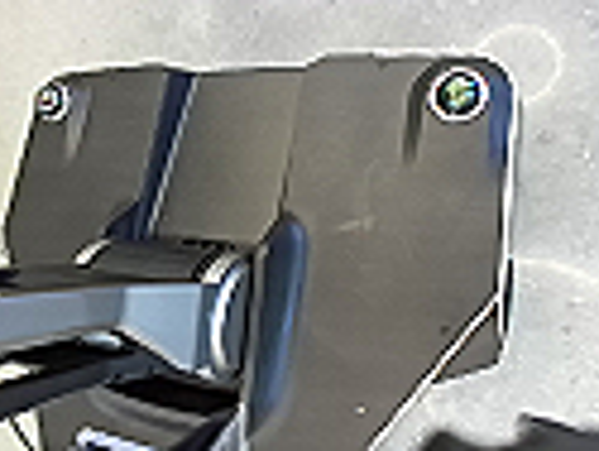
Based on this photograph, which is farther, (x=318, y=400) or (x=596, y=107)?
(x=596, y=107)

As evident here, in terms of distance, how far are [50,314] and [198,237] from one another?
0.890 feet

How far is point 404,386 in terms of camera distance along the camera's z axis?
1.273 ft

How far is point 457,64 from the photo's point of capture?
422 mm

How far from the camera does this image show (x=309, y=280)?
43.6 centimetres

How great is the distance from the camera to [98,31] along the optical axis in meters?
0.966

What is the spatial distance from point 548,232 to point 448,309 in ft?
1.100

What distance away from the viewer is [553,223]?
0.623 m

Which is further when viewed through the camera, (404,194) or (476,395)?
(476,395)

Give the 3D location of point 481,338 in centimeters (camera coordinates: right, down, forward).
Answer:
(16.8, 10.4, 39.3)

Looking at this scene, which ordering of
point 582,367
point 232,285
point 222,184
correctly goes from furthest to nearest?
point 582,367, point 222,184, point 232,285

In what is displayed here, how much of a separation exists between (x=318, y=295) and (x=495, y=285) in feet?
0.543

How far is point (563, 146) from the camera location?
62.6cm

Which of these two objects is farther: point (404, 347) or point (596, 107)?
point (596, 107)

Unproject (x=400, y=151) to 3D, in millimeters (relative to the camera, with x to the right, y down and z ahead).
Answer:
(102, -76, 435)

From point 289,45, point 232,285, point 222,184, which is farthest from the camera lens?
point 289,45

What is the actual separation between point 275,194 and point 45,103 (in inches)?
14.28

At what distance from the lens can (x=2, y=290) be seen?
0.814 ft

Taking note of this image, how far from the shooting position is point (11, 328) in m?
0.245

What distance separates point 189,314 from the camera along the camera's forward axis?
361 mm

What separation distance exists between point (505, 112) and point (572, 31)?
0.367m

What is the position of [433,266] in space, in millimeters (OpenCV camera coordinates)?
(127, 39, 405)

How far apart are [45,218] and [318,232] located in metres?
0.390
